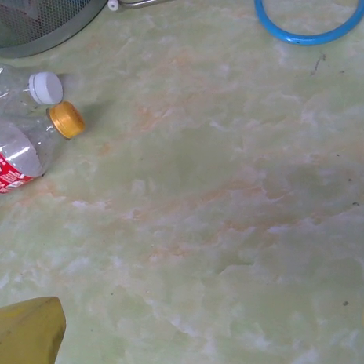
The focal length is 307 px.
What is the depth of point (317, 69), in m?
0.27
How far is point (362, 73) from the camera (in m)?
0.26
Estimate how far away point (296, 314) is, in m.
0.21
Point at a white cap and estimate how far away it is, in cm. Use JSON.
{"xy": [46, 88], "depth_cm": 30.2}
